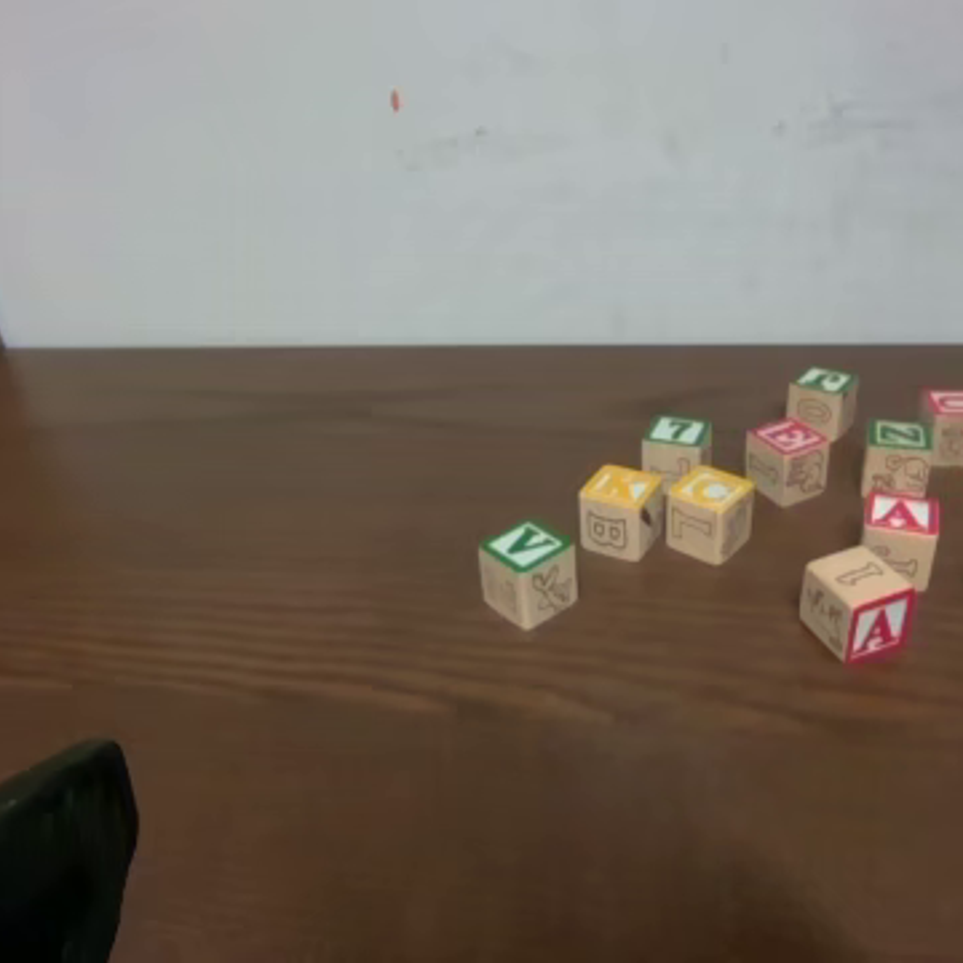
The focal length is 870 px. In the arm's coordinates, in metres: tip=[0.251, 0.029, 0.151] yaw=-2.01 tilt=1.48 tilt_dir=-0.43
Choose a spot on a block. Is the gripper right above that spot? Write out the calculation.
Block: at (854, 597)
Spot straight below the gripper: below the picture
Error right in the picture ~ 0.108 m
Error up in the picture ~ 0.191 m
Picture right, in the arm's axes = (cos(yaw), sin(yaw)) = (cos(-2.01), sin(-2.01)) = (-0.425, -0.905)
Picture up, in the arm's axes = (-sin(yaw), cos(yaw)) = (0.905, -0.425)
Move = error right * picture right + error up * picture up = 0.108 * (-0.425, -0.905) + 0.191 * (0.905, -0.425) = (0.127, -0.179) m
Goal = tip + move = (0.251, 0.029) + (0.127, -0.179) = (0.378, -0.150) m
Distance to move = sqrt(0.127**2 + (-0.179)**2) = 0.219 m
Lined up (within 0.02 m)? 0.219 >= 0.02, so no
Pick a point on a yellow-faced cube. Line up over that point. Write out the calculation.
Yellow-faced cube: at (712, 496)
Spot straight below the gripper: below the picture
Error right in the picture ~ 0.067 m
Error up in the picture ~ 0.265 m
Picture right, in the arm's axes = (cos(yaw), sin(yaw)) = (cos(-2.01), sin(-2.01)) = (-0.425, -0.905)
Picture up, in the arm's axes = (-sin(yaw), cos(yaw)) = (0.905, -0.425)
Move = error right * picture right + error up * picture up = 0.067 * (-0.425, -0.905) + 0.265 * (0.905, -0.425) = (0.211, -0.173) m
Goal = tip + move = (0.251, 0.029) + (0.211, -0.173) = (0.462, -0.144) m
Distance to move = sqrt(0.211**2 + (-0.173)**2) = 0.273 m
Lined up to begin with (within 0.02 m)? 0.273 >= 0.02, so no
